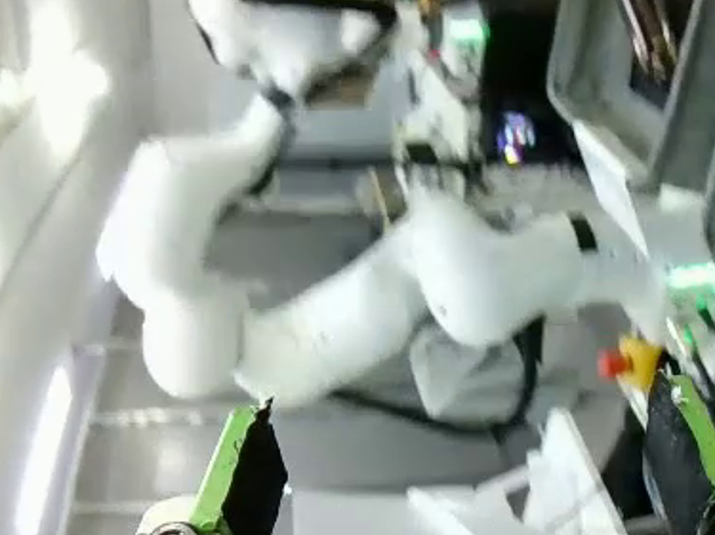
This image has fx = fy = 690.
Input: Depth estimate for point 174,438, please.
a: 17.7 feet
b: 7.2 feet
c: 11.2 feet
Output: c
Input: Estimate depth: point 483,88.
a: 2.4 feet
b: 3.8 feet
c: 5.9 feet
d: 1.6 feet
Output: c
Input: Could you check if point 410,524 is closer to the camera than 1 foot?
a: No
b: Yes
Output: a
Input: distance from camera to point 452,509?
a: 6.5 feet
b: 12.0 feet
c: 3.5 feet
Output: c
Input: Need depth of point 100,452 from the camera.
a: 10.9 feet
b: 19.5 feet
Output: a
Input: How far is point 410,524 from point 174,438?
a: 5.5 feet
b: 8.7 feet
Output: b
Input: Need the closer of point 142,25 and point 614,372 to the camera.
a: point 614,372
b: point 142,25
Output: a
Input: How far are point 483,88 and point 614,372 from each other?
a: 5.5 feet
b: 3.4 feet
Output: b
